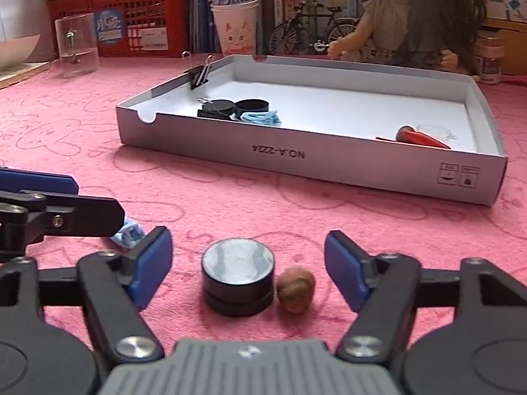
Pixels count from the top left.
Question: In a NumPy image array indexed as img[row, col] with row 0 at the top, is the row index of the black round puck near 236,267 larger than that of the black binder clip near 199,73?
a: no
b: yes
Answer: b

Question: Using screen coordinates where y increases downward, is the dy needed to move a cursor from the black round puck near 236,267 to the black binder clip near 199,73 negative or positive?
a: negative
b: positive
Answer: a

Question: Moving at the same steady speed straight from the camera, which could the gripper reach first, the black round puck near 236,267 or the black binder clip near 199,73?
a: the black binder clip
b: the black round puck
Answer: b

